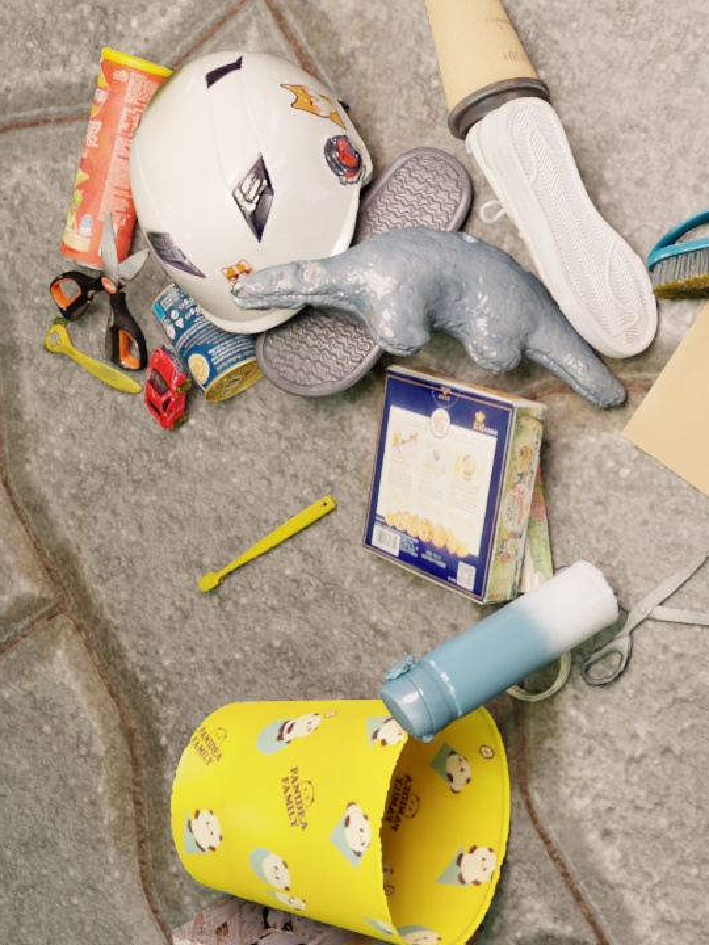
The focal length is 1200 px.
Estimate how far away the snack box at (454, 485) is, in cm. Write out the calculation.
Edges: (469, 384), (442, 585)
Actual size parallel to the image plane ~ 18.6 cm
Size in pixels = sqrt((469 - 442)**2 + (585 - 384)**2) = 203 px
Depth = focal length * actual size / size in pixels = 1200 * 18.6 / 203 = 110.0 cm
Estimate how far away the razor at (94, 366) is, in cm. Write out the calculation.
Edges: (51, 322), (136, 394)
Actual size parallel to the image plane ~ 12.1 cm
Size in pixels = sqrt((136 - 51)**2 + (394 - 322)**2) = 111 px
Depth = focal length * actual size / size in pixels = 1200 * 12.1 / 111 = 130.8 cm
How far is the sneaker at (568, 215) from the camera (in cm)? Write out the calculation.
Edges: (497, 108), (640, 352)
Actual size parallel to the image plane ~ 24.3 cm
Size in pixels = sqrt((640 - 497)**2 + (352 - 108)**2) = 283 px
Depth = focal length * actual size / size in pixels = 1200 * 24.3 / 283 = 103.0 cm
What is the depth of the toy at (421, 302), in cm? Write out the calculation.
Edges: (231, 291), (625, 391)
Actual size parallel to the image plane ~ 35.2 cm
Size in pixels = sqrt((625 - 231)**2 + (391 - 291)**2) = 406 px
Depth = focal length * actual size / size in pixels = 1200 * 35.2 / 406 = 104.0 cm
